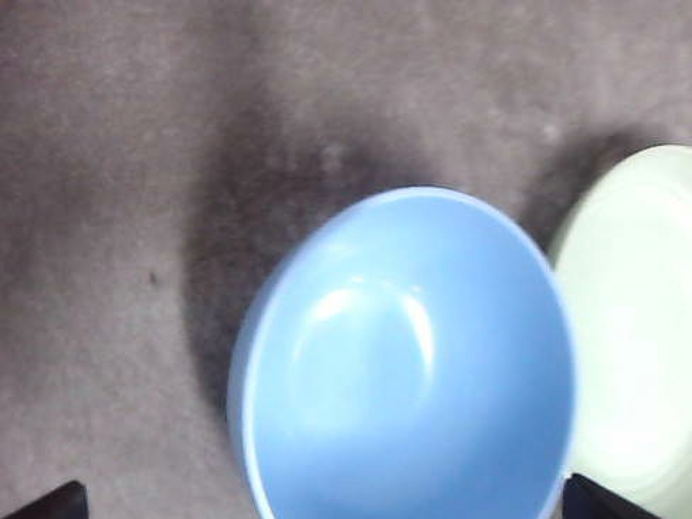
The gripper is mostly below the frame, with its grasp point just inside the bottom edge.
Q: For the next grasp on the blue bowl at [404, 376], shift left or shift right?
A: Right, judging by the image.
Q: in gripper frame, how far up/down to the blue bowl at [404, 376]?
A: Move 3.5 cm down.
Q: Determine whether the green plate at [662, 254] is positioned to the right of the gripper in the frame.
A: Yep
